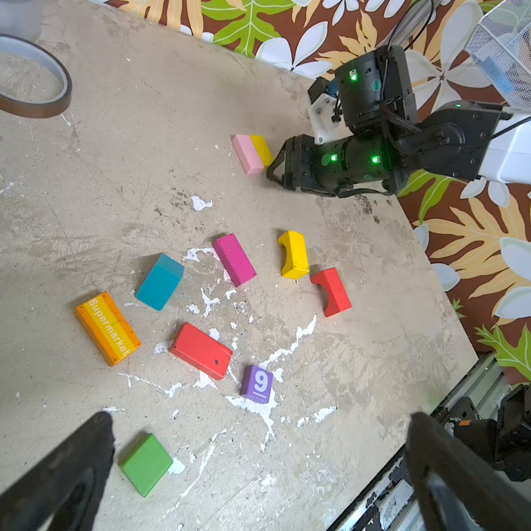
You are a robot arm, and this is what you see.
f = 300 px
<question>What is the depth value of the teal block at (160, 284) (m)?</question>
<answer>0.30</answer>
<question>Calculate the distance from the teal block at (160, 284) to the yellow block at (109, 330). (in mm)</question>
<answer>61</answer>
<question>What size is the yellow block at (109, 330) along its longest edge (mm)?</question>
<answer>57</answer>
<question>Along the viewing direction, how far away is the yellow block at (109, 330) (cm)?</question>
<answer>26</answer>
